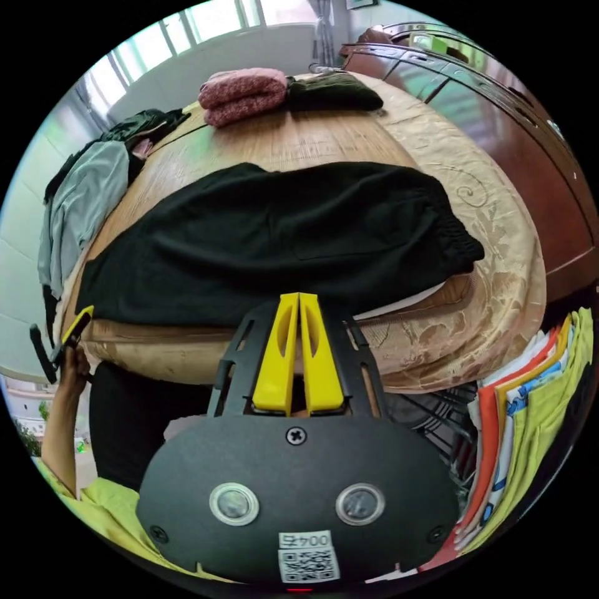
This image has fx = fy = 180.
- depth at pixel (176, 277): 303 mm
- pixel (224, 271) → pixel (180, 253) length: 126 mm
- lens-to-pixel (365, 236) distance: 266 mm
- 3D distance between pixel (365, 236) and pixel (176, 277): 363 mm
